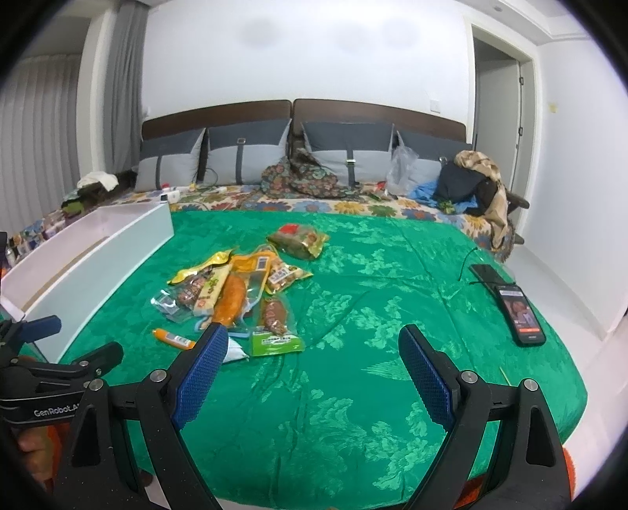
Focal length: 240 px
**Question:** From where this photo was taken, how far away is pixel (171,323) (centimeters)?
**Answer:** 31.2 cm.

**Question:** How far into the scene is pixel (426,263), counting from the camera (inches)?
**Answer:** 19.2 in.

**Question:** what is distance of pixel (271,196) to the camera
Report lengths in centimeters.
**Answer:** 114.0 cm.

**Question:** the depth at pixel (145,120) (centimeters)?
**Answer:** 141.0 cm.

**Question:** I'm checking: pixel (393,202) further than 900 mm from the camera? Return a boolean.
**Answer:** True

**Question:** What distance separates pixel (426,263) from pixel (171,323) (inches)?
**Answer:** 19.6 in.

